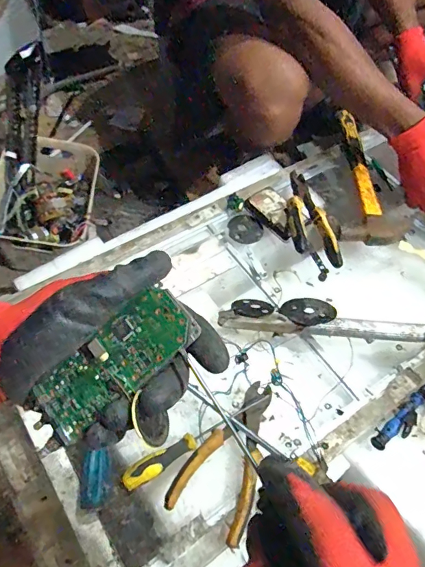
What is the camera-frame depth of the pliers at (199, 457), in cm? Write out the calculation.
Opposite edges: (259, 382), (231, 548)
True size across the view ≈ 18.8 cm
Size in pixels = sqrt((259 - 231)^2 + (548 - 382)^2) = 168 px
Focal length ≈ 430 px
Distance = focal length * true size / size in pixels = 430 * 18.8 / 168 = 48.1 cm
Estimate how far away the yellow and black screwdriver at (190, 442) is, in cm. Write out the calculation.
Opposite edges: (122, 486), (253, 399)
True size across the view ≈ 17.6 cm
Size in pixels = sqrt((253 - 122)^2 + (486 - 399)^2) = 157 px
Distance = focal length * true size / size in pixels = 430 * 17.6 / 157 = 48.2 cm
